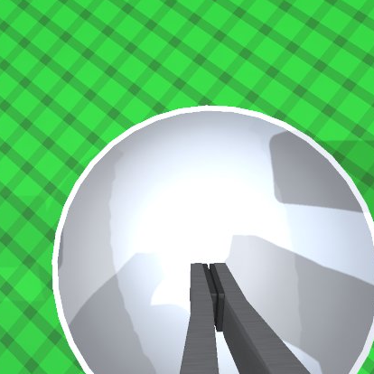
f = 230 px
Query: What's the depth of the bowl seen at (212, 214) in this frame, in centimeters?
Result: roughly 17 cm
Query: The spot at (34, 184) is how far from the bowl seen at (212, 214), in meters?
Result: roughly 0.14 m
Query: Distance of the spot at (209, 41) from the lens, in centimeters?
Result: roughly 19 cm
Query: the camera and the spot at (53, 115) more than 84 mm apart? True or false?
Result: true
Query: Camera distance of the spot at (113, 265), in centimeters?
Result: roughly 15 cm
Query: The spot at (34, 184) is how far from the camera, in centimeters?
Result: roughly 18 cm
